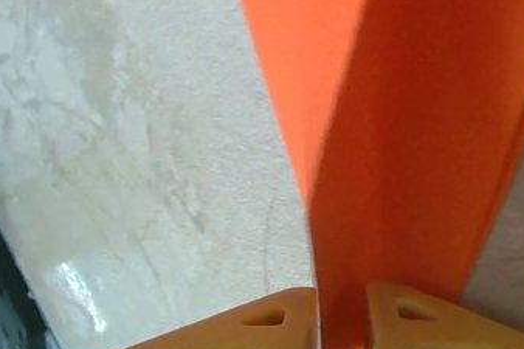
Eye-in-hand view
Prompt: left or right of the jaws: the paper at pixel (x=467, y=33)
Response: right

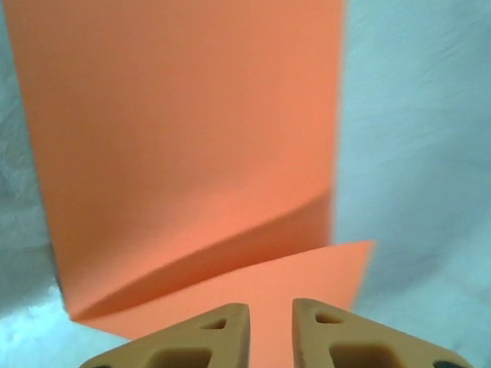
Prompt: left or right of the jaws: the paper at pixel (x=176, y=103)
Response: left

